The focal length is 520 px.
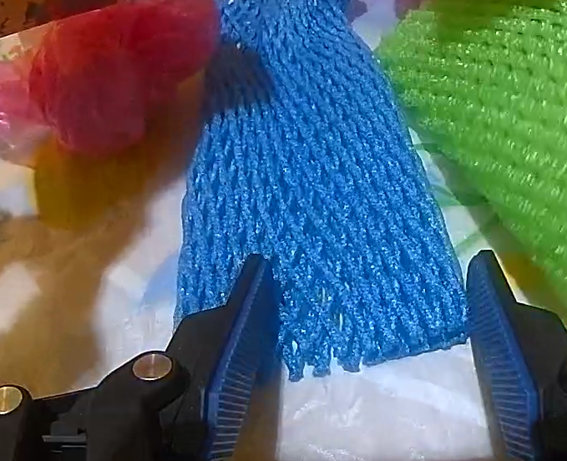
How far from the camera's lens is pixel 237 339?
0.308ft

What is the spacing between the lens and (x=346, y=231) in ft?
0.44

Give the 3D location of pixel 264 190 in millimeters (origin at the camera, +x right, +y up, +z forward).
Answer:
(-5, 11, 146)

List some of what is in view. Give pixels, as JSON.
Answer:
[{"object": "blue foam net", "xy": [311, 166]}]

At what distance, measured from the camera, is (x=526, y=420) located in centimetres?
7.1

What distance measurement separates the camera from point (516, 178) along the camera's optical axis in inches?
4.68

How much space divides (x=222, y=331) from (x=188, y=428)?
0.95 inches

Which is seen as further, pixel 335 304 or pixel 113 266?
pixel 113 266

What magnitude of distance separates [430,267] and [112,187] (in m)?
0.11

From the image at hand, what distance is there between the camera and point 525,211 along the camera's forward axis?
11.5cm

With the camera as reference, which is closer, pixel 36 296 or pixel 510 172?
pixel 510 172

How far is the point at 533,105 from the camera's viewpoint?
119mm

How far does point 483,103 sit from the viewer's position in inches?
5.12

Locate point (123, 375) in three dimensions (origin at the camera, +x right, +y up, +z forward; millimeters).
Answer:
(-27, -25, 82)

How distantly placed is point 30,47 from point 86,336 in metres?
0.10

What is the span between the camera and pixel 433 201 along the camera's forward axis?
0.434ft

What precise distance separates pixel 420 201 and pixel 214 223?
57mm

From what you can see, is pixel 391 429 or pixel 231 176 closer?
pixel 391 429
